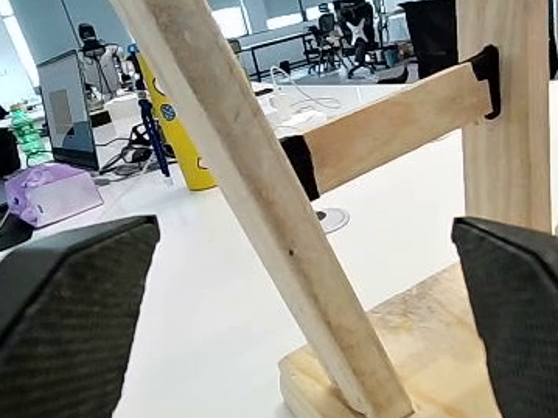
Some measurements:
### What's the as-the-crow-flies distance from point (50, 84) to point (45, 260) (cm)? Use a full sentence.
As the crow flies, point (50, 84) to point (45, 260) is 118.2 centimetres.

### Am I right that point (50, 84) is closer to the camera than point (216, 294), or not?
No.

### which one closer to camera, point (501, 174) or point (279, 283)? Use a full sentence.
In the comparison between point (501, 174) and point (279, 283), the closer to the camera is point (279, 283).

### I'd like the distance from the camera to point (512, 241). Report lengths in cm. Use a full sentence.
Looking through the camera, point (512, 241) is about 7.3 centimetres away.

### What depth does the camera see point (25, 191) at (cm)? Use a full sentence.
The camera sees point (25, 191) at a depth of 70.2 centimetres.

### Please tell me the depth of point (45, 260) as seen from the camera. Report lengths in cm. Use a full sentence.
The distance from the camera to point (45, 260) comes out to 6.9 centimetres.

